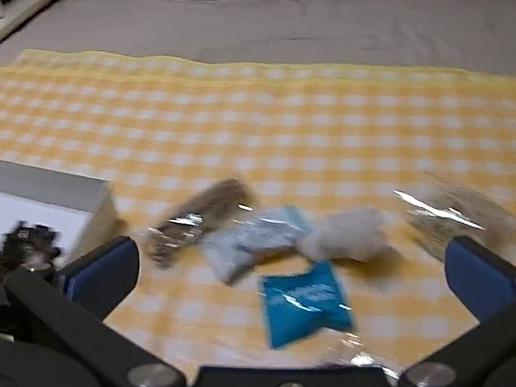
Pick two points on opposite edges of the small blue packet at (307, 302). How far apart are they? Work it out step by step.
True span ≈ 6.2 cm
Endpoints: (265, 314), (342, 293)
Apparent span = √((342 - 265)² + (314 - 293)²) = 80 px
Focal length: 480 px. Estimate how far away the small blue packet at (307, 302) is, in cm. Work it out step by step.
Distance = focal length · true span / apparent span = 480 · 6.2 / 80 = 37.2 cm
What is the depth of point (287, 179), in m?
0.49
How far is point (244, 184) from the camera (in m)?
0.48
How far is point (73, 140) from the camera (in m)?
0.56
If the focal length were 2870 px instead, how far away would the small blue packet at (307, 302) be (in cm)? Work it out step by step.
Distance = focal length · true span / apparent span = 2870 · 6.2 / 80 = 222.4 cm
